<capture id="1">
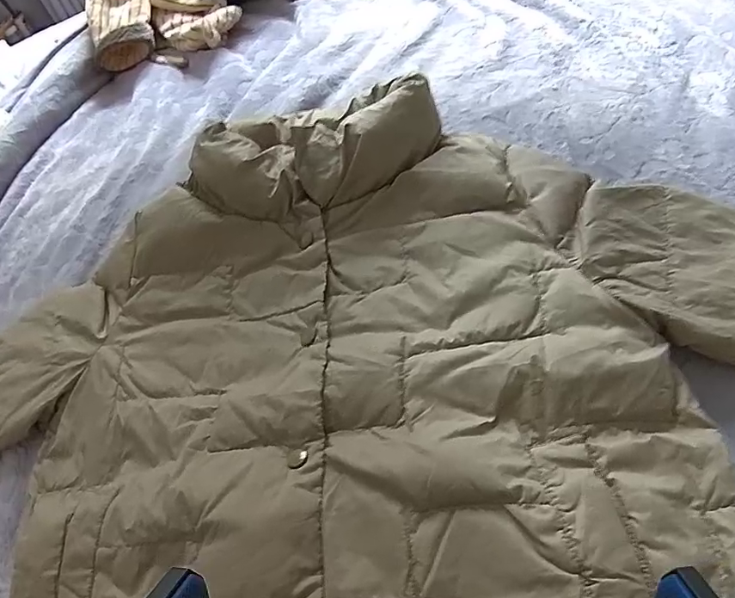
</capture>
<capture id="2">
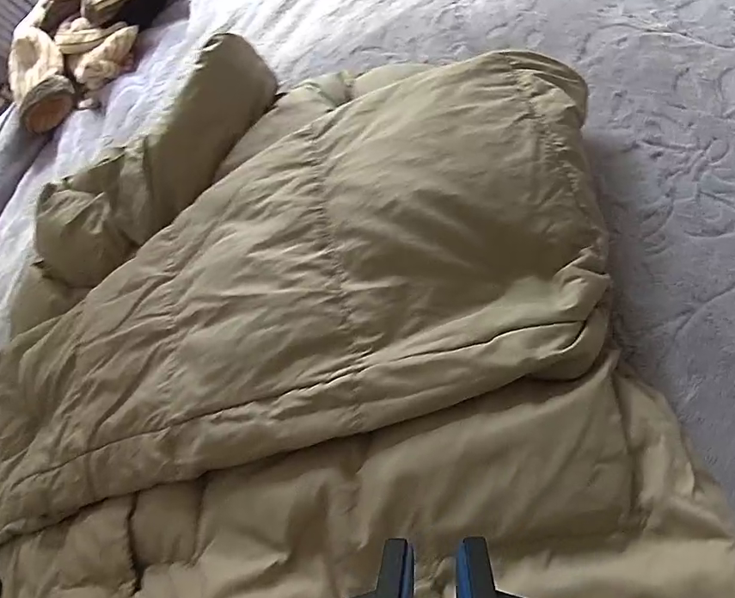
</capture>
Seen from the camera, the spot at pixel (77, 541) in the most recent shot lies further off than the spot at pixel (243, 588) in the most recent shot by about 3.0 inches.
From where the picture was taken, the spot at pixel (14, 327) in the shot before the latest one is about 19.4 inches away.
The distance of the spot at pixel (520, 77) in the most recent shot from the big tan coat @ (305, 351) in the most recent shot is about 6.2 inches.
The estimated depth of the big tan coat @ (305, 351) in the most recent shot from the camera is 8.1 inches.
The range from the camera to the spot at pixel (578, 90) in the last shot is 8.9 inches.
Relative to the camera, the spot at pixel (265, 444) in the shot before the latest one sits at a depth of 13.1 inches.
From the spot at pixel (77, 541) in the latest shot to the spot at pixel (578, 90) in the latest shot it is 14.5 inches.
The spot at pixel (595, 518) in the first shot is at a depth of 10.2 inches.
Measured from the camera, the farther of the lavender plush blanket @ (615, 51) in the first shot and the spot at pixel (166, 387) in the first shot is the lavender plush blanket @ (615, 51) in the first shot.
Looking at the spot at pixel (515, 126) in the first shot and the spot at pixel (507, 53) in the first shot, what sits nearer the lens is the spot at pixel (515, 126) in the first shot.
